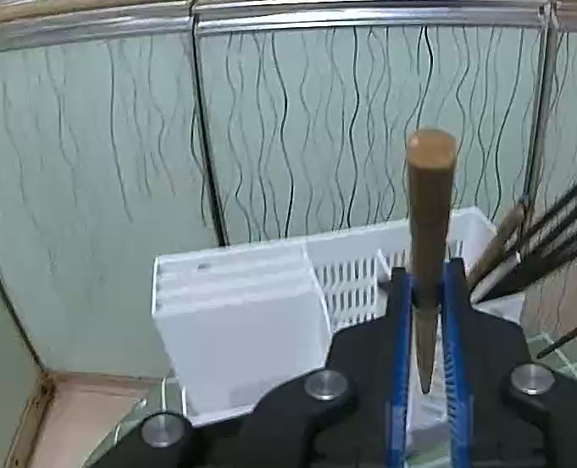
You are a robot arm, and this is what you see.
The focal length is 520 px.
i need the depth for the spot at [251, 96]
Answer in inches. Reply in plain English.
Along the camera's viewing axis, the spot at [251, 96] is 25.5 inches out.
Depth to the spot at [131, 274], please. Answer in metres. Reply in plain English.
The camera sees the spot at [131, 274] at a depth of 0.820 metres.
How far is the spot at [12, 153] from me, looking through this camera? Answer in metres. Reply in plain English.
The camera sees the spot at [12, 153] at a depth of 0.714 metres.
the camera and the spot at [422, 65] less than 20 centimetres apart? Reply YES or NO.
NO.
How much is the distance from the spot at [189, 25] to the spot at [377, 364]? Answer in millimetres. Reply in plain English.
Straight-line distance, the spot at [189, 25] to the spot at [377, 364]: 600 millimetres.
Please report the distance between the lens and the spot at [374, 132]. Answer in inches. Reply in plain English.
Measured from the camera, the spot at [374, 132] is 26.1 inches away.
